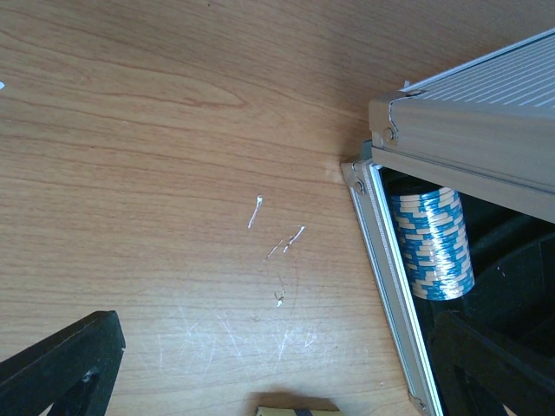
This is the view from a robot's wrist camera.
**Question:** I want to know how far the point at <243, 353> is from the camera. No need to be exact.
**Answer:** Approximately 20 cm.

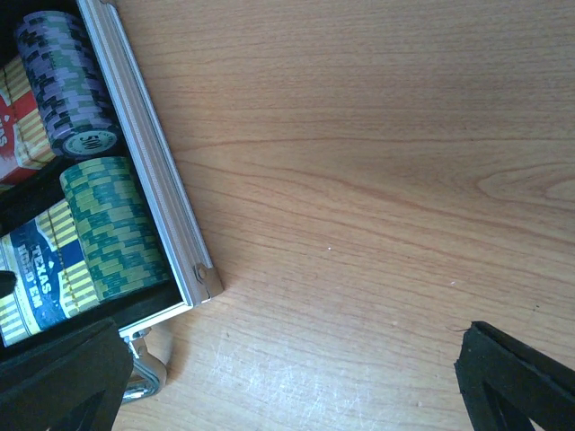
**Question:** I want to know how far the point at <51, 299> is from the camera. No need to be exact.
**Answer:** Approximately 20 cm.

